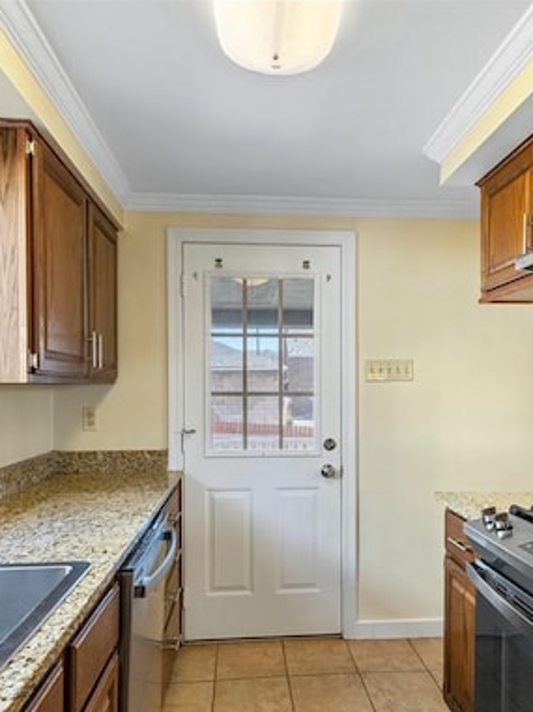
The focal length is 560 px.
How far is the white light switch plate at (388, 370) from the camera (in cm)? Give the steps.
Endpoints: (363, 370), (414, 370)
True span ≈ 26.5 cm
Span in pixels = 414 - 363 = 51 px
Distance = focal length × true span / span in pixels = 560 × 26.5 / 51 = 291.0 cm
